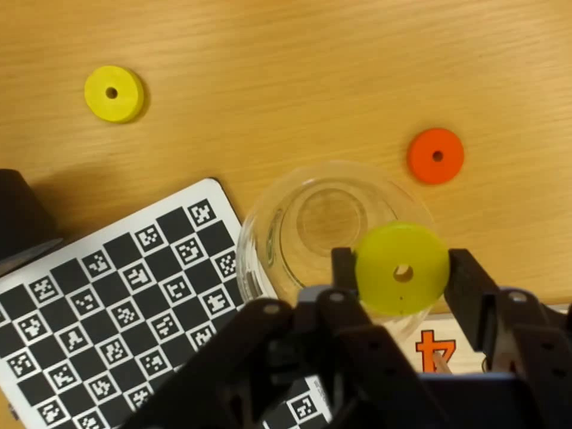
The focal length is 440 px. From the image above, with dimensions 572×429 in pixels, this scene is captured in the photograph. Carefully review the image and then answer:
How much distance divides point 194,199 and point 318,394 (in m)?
0.166

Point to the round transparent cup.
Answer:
[326, 220]

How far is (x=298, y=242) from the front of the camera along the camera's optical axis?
0.295 metres

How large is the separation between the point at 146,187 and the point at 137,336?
10.5 cm

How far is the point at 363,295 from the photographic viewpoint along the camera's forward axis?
16.1 cm

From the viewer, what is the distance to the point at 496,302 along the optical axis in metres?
0.121

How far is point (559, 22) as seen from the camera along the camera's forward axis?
0.274 metres

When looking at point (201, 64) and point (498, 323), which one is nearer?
point (498, 323)

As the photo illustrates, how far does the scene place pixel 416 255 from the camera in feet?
0.524

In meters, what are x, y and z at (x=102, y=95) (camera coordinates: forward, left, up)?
(0.293, 0.117, 0.077)

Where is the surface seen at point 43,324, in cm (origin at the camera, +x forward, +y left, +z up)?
(31.7, 16.6, -7.6)

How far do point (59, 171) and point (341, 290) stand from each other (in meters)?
0.260

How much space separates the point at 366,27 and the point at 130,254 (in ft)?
0.722

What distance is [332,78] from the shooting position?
292 mm

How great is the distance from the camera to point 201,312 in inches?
12.32

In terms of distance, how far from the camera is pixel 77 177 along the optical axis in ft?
1.037

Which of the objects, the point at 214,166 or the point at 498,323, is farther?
the point at 214,166

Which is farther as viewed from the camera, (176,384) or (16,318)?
(16,318)
